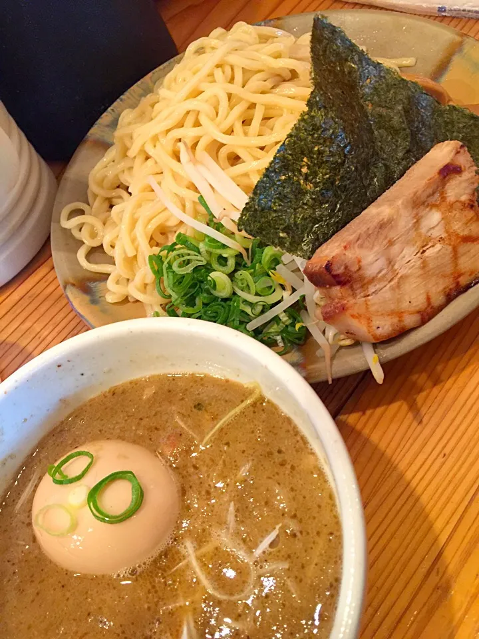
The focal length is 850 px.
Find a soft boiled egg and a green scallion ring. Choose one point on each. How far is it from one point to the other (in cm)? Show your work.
Soft boiled egg: pixel (114, 498), depth ≈ 28.5 cm
Green scallion ring: pixel (125, 512), depth ≈ 28.1 cm
Gap in the image plane ≈ 0.6 cm
Depth gap = 28.5 - 28.1 = 0.4 cm
Straight-line distance = √(gap in the image plane² + depth gap²) = √(0.6² + 0.4²) = 0.7 cm
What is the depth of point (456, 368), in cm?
36.1
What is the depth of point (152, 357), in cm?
30.9
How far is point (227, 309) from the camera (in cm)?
39.1
